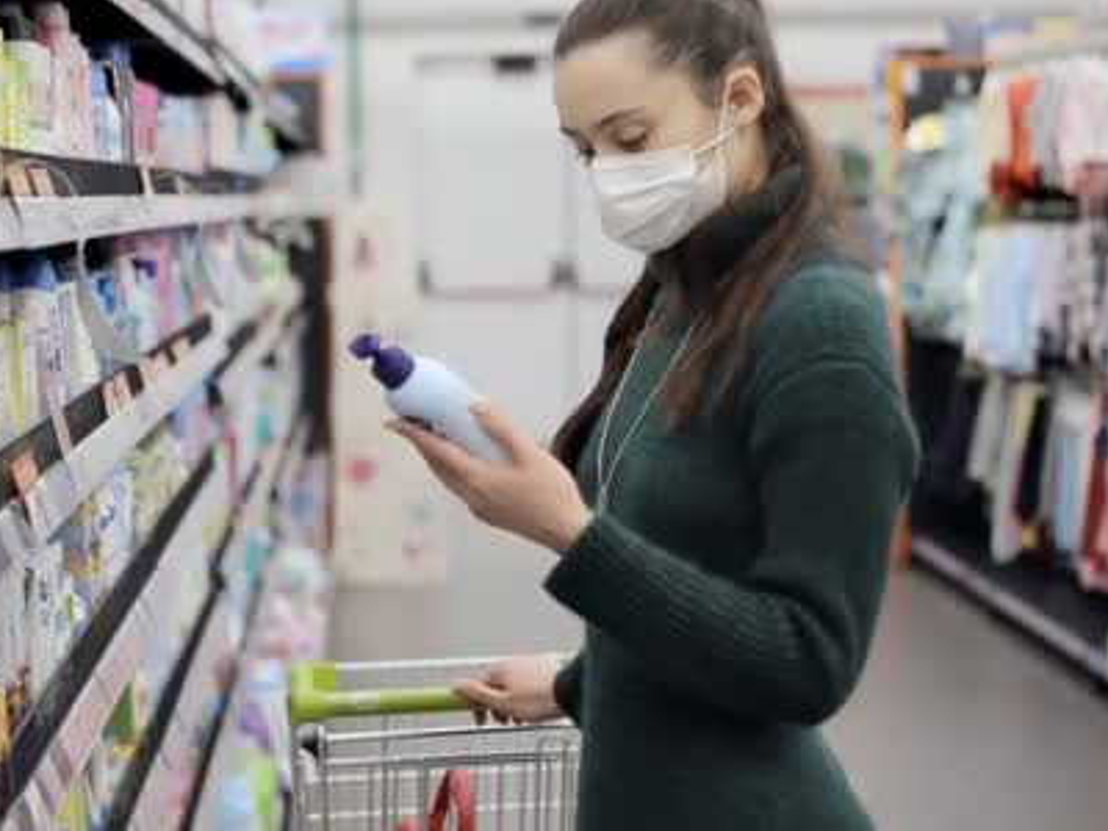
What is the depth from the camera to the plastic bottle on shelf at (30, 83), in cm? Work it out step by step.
Opposite edges: (26, 18), (30, 150)
Real size across the line of sight ≈ 18.0 cm
Apparent size = √((30 − 26)² + (150 − 18)²) = 132 px
Focal length ≈ 1480 px
Distance from the camera = focal length × real size ÷ apparent size = 1480 × 18.0 ÷ 132 = 201.8 cm
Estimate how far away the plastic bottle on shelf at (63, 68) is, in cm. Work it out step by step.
Opposite edges: (55, 1), (81, 155)
Real size across the line of sight ≈ 23.5 cm
Apparent size = √((81 − 55)² + (155 − 1)²) = 156 px
Distance from the camera = focal length × real size ÷ apparent size = 1480 × 23.5 ÷ 156 = 222.9 cm
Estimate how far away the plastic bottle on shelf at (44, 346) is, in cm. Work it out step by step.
Opposite edges: (37, 256), (46, 416)
Real size across the line of sight ≈ 21.6 cm
Apparent size = √((46 − 37)² + (416 − 256)²) = 160 px
Distance from the camera = focal length × real size ÷ apparent size = 1480 × 21.6 ÷ 160 = 199.8 cm
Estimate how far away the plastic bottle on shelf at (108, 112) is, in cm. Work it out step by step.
Opposite edges: (105, 68), (111, 160)
Real size across the line of sight ≈ 15.3 cm
Apparent size = √((111 − 105)² + (160 − 68)²) = 92 px
Distance from the camera = focal length × real size ÷ apparent size = 1480 × 15.3 ÷ 92 = 246.1 cm
